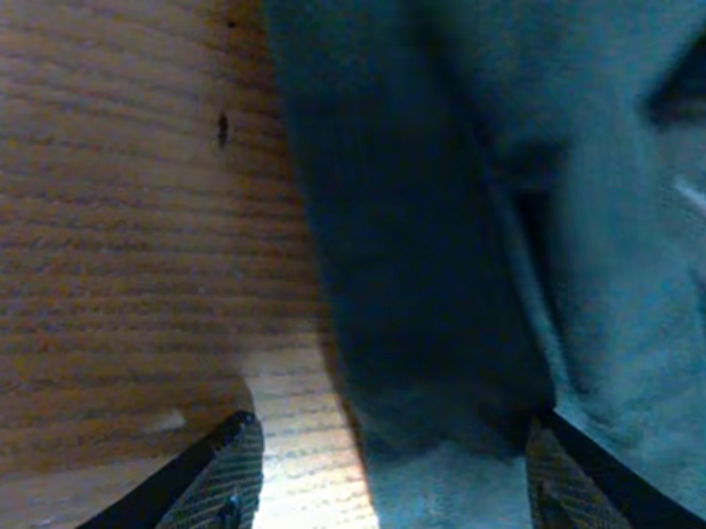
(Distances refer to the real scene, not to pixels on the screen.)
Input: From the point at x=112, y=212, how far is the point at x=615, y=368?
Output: About 4.7 inches
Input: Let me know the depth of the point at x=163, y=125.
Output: About 3.3 inches
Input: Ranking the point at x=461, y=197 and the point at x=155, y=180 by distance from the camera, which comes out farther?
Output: The point at x=461, y=197
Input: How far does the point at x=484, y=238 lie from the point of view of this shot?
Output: About 4.4 inches
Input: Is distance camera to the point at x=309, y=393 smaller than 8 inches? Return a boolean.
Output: True
